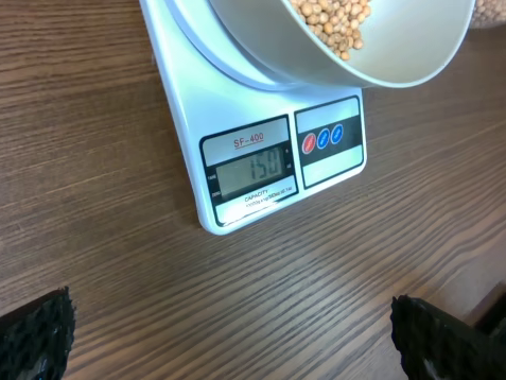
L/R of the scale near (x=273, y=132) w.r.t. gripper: right
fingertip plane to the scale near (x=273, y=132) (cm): 14
